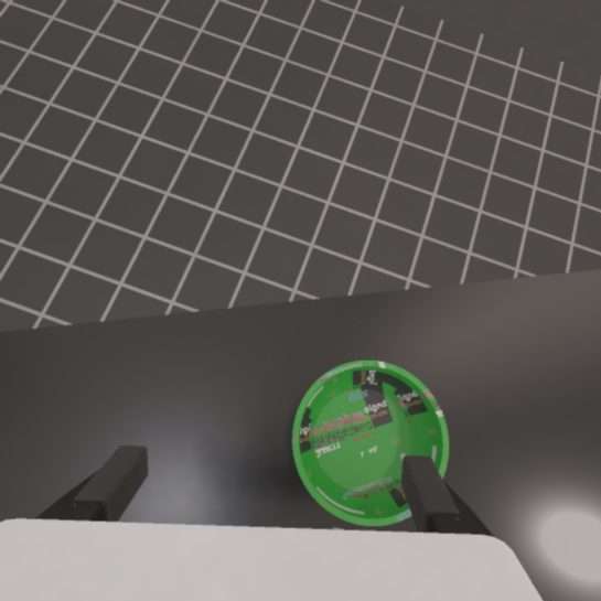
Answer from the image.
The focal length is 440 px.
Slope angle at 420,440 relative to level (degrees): 51
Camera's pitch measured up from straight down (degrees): 18
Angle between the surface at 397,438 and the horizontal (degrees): 0
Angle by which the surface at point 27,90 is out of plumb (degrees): 90
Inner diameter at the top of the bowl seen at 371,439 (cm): 8
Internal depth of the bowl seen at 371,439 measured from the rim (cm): 2
